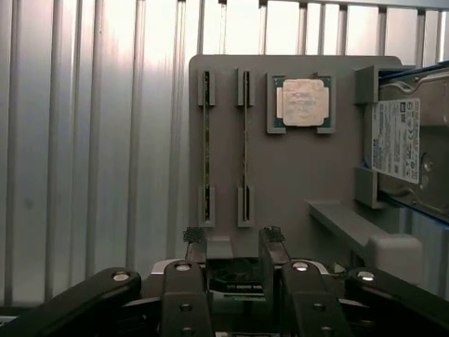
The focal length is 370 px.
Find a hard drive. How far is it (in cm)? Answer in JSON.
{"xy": [438, 151], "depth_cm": 23.8}
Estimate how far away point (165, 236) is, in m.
0.359
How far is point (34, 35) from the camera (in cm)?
35.2
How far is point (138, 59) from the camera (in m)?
0.356
